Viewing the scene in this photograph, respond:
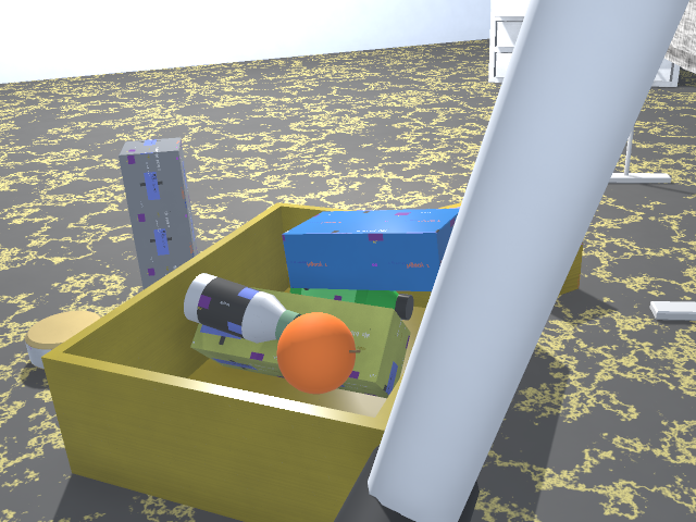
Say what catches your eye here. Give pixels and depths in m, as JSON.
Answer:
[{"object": "box", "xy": [369, 249], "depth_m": 0.718}, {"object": "bottle", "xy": [236, 309], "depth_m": 0.657}]

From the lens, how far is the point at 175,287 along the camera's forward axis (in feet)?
2.358

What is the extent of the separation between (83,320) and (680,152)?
4.109 feet

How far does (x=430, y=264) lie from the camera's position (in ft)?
2.277

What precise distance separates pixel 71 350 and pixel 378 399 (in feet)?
0.952

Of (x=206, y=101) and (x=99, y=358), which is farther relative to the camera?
(x=206, y=101)

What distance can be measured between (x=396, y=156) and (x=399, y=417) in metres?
1.222

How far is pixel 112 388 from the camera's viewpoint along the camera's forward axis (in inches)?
22.17

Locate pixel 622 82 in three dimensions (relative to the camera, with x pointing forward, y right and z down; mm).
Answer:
(260, 104, -68)

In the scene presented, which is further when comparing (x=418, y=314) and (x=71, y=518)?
(x=418, y=314)

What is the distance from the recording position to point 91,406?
0.582 meters

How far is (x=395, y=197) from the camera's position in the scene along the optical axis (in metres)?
1.287

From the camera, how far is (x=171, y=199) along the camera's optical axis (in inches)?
33.70

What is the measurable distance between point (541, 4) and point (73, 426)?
515 millimetres

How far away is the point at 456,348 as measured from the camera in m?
0.329

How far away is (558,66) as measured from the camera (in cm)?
26.3

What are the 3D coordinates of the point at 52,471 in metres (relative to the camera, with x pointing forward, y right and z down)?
(0.635, -0.263, 0.188)
